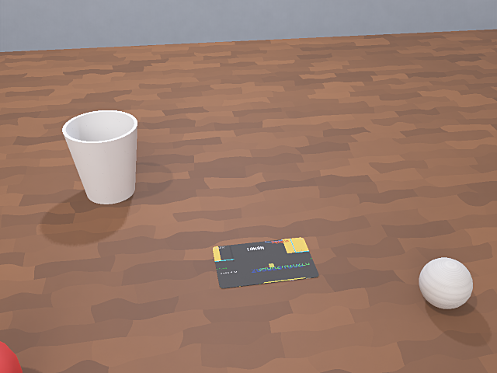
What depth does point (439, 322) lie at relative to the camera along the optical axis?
395 millimetres

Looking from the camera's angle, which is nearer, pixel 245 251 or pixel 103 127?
pixel 245 251

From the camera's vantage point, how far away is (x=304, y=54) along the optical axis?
0.916 metres

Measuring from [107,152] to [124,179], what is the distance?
0.136 ft

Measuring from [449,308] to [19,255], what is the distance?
1.204ft

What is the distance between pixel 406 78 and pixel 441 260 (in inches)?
19.49

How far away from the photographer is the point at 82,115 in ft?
1.708

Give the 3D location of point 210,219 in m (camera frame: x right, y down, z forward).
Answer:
(-0.038, 0.033, 0.503)

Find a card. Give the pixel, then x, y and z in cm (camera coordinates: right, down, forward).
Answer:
(263, 263), at (1.3, 6.7, 44.9)

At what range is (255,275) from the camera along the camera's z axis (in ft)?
1.429

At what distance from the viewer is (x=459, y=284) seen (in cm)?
38.3

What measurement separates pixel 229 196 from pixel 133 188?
101 millimetres

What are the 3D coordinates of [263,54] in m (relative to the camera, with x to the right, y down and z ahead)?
(0.027, -0.236, 0.914)

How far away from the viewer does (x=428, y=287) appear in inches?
15.47

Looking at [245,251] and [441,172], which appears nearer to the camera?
[245,251]

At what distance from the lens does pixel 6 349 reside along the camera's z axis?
317 mm

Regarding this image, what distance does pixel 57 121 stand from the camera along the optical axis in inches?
26.81

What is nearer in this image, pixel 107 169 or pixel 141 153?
pixel 107 169
